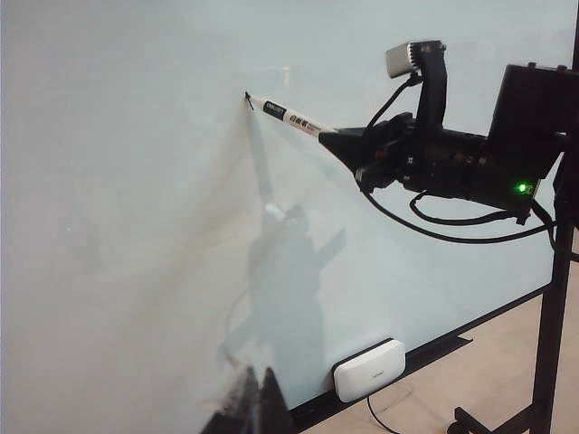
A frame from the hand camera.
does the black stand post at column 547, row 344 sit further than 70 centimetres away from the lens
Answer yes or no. Yes
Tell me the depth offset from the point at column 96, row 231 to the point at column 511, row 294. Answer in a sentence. Along the viewing axis, the point at column 511, row 294 lies beyond the point at column 96, row 231 by 38.2 centimetres.
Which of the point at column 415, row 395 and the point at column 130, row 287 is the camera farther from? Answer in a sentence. Checking the point at column 415, row 395 against the point at column 130, row 287, the farther from the camera turns out to be the point at column 415, row 395.
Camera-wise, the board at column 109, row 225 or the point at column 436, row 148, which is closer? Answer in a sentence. Checking the board at column 109, row 225 against the point at column 436, row 148, the one with less depth is the point at column 436, row 148.
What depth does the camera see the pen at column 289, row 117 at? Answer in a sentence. The distance between the lens and the pen at column 289, row 117 is 46.1 centimetres.
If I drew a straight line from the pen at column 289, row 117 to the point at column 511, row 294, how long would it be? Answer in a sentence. As the crow flies, the pen at column 289, row 117 to the point at column 511, row 294 is 61.8 centimetres.
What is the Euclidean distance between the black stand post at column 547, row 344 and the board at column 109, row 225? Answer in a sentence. As the crow flies, the black stand post at column 547, row 344 to the board at column 109, row 225 is 96.0 centimetres.
